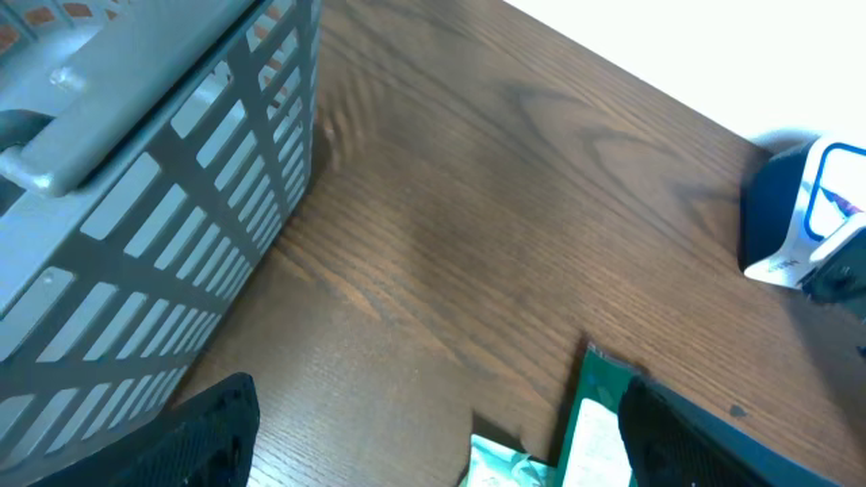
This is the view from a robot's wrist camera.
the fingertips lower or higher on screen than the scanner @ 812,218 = lower
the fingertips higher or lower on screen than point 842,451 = higher
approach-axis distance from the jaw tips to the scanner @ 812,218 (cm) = 26.8
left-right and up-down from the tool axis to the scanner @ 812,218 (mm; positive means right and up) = [+316, -69]
